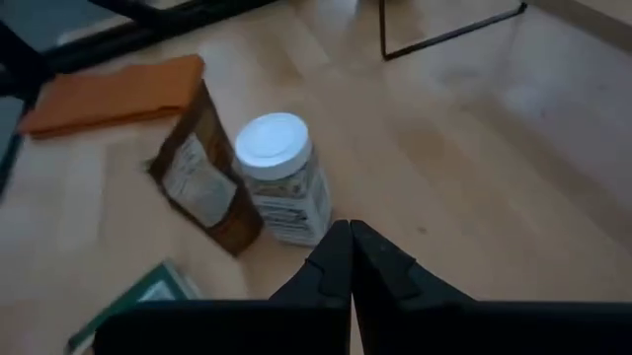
**Question:** How wide is the white-lidded jar from the gripper's point of view?
**Answer:** approx. 0.049 meters

